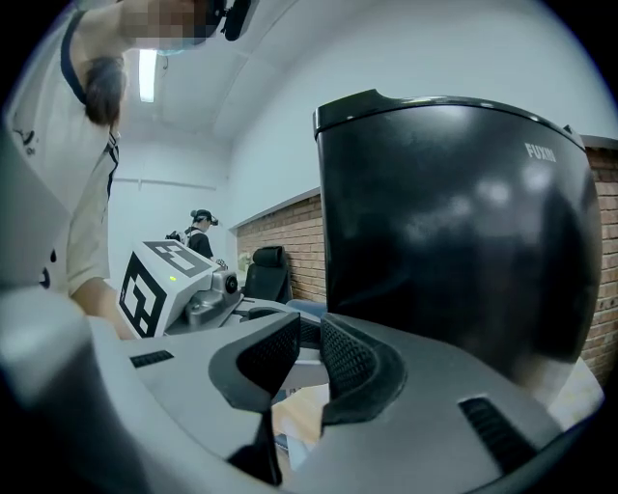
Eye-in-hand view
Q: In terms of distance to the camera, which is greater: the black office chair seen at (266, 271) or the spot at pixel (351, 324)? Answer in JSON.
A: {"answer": "black office chair seen at (266, 271)"}
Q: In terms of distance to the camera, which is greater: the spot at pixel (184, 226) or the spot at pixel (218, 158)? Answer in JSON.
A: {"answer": "spot at pixel (218, 158)"}
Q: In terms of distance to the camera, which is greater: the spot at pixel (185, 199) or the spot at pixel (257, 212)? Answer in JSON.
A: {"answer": "spot at pixel (185, 199)"}
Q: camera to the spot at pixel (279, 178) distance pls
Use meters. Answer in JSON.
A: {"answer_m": 1.11}
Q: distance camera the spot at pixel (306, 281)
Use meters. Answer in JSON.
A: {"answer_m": 1.08}
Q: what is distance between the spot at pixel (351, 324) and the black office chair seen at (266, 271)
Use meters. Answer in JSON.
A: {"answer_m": 1.16}
